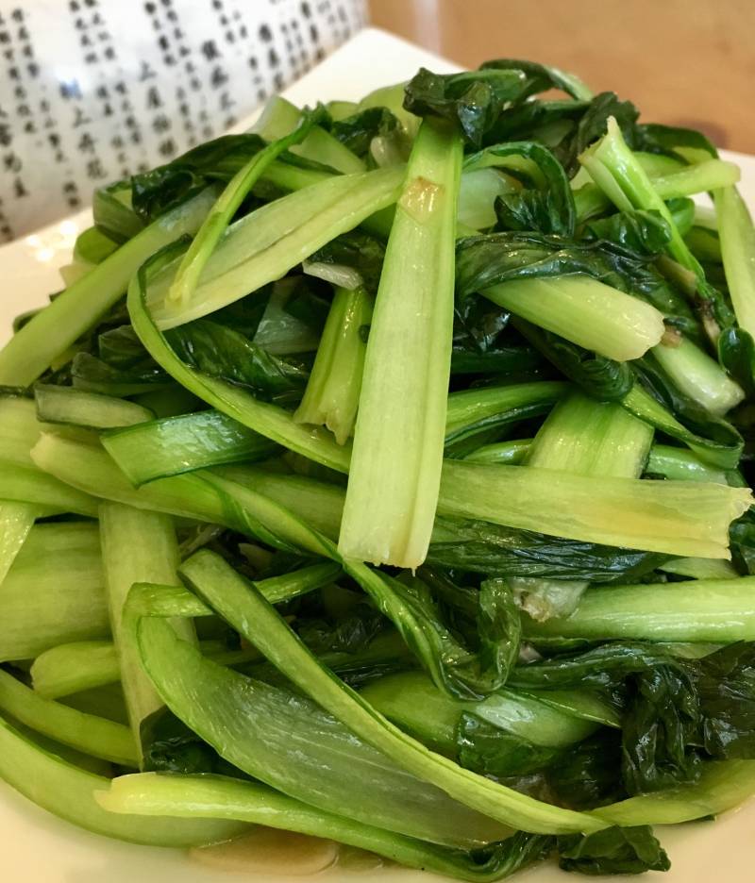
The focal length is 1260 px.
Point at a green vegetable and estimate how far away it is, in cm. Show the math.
Position in the image: (407, 367)
Opposite edges: (380, 559), (437, 125)
Size in the image = √((437 − 380)² + (559 − 125)²) = 438 px
Real size ≈ 9.0 cm
Distance from the camera = focal length × real size / size in the image = 1260 × 9.0 / 438 = 25.9 cm
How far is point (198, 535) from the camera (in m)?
0.286
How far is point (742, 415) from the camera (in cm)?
30.3
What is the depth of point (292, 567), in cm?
27.5
